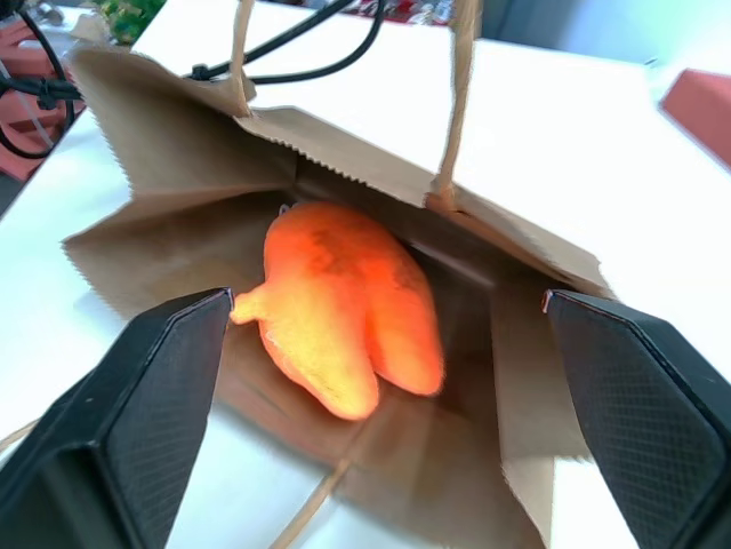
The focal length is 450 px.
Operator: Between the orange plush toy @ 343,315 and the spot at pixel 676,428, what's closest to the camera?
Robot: The spot at pixel 676,428
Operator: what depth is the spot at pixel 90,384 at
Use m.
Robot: Around 0.060 meters
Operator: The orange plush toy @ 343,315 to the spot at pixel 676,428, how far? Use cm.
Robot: Around 13.6 centimeters
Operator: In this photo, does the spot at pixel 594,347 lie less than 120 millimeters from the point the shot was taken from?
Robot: Yes
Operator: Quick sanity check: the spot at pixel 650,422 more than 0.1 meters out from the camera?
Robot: No
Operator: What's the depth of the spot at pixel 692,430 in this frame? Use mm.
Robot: Around 58 millimeters
